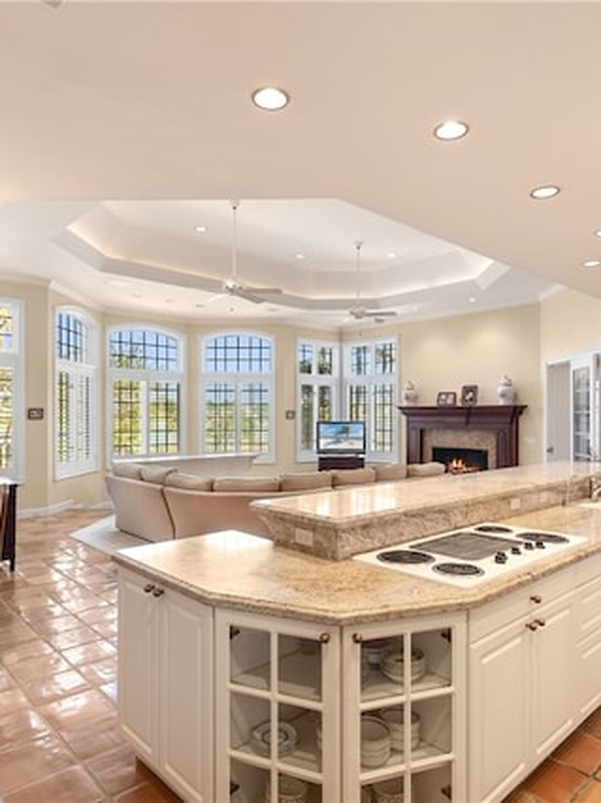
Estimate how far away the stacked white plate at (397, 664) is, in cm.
183.4
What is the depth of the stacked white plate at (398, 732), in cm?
185.1
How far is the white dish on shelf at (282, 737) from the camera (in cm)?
186.0
